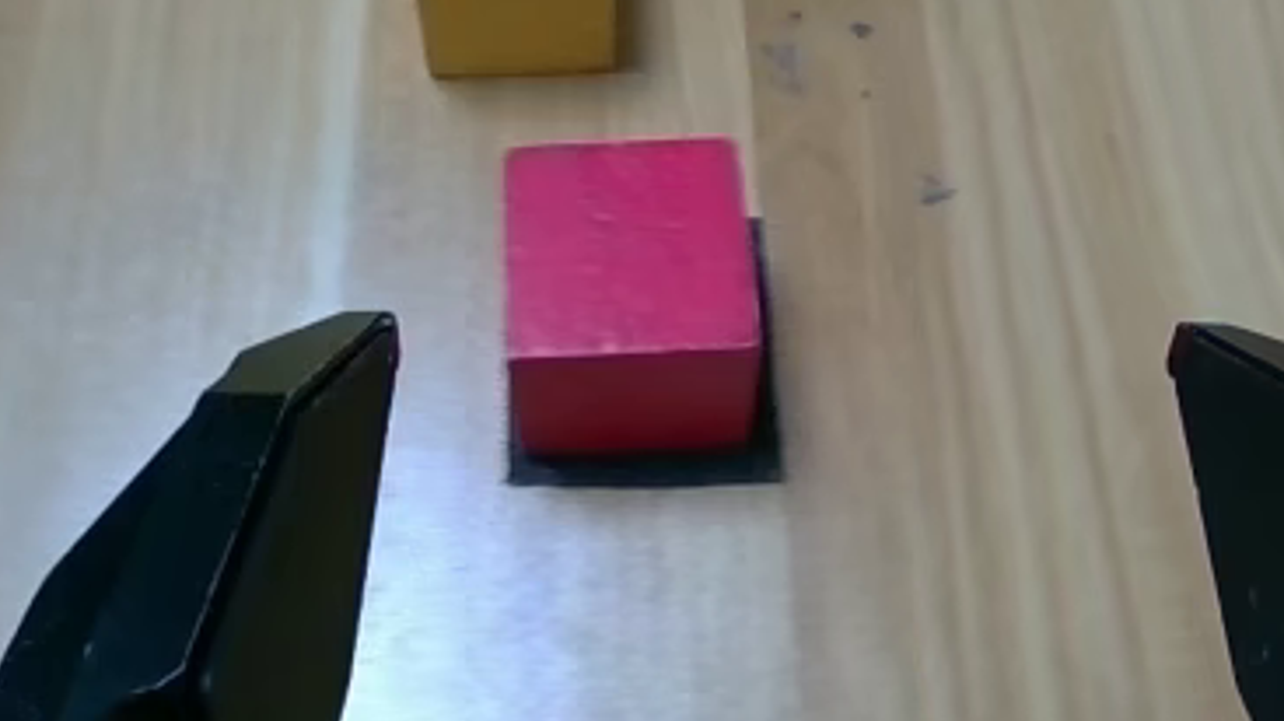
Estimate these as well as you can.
A grasp on the red block at pixel (631, 288) requires a jaw opening of about 40 millimeters.
Relative to the camera, the red block at pixel (631, 288) sits at a depth of 219 millimeters.
